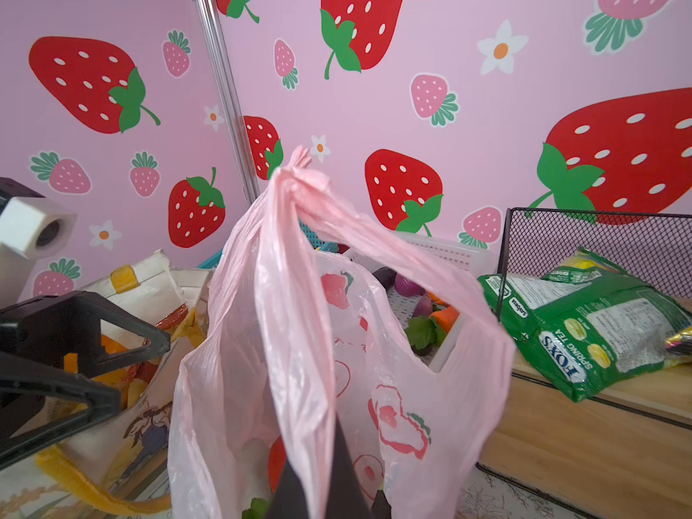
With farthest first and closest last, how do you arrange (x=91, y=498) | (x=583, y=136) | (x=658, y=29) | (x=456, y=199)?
(x=456, y=199)
(x=583, y=136)
(x=658, y=29)
(x=91, y=498)

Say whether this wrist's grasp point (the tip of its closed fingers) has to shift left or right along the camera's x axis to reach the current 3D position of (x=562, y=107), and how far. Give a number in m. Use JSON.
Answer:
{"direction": "right", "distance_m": 0.315}

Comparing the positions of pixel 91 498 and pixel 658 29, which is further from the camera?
pixel 658 29

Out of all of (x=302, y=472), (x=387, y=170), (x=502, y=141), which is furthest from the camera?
(x=387, y=170)

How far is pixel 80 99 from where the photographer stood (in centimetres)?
52.8

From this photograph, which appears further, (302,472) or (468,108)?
(468,108)

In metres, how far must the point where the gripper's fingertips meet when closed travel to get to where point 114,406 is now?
0.143

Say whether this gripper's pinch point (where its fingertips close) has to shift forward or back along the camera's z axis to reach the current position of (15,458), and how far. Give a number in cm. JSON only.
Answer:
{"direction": "forward", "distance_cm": 4.5}

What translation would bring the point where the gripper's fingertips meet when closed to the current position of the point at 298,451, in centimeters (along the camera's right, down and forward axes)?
(-0.1, -0.5, -2.4)

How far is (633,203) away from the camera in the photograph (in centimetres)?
44.6

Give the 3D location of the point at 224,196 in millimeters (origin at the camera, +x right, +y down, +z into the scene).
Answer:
(-366, -176, 832)

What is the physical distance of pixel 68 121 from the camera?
1.702 ft

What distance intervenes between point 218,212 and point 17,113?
436 millimetres

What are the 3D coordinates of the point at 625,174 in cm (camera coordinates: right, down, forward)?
(38.2, -11.0, 43.7)

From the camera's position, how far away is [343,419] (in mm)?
245

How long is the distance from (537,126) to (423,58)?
0.690ft

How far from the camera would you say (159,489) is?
366 millimetres

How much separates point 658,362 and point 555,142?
0.317 metres

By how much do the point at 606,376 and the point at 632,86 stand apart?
0.359 metres

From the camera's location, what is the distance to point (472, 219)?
0.581 m

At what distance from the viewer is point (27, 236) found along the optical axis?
157 mm

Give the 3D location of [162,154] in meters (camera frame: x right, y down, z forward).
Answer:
(-0.456, -0.245, 0.674)

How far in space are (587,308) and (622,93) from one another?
306mm

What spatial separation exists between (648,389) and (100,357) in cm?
44.7

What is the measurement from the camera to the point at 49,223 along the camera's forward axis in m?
0.168

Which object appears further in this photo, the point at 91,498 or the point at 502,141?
the point at 502,141

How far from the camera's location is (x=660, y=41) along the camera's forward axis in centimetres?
36.9
